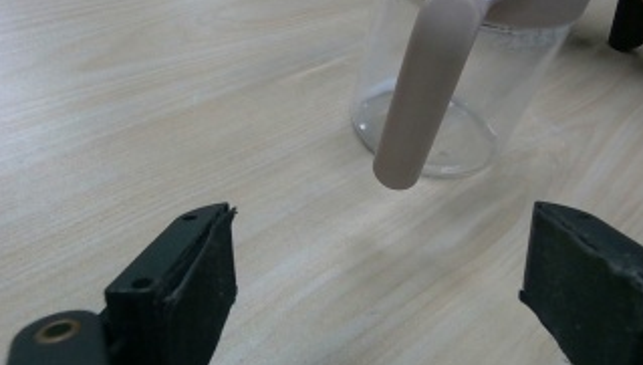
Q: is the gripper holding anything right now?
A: No, there's nothing between its fingers.
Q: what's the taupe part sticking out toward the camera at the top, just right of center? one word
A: Handle
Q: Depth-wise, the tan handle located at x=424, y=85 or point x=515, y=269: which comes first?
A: The tan handle located at x=424, y=85
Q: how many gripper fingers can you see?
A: two fingers
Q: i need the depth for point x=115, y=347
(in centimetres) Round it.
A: 7 centimeters
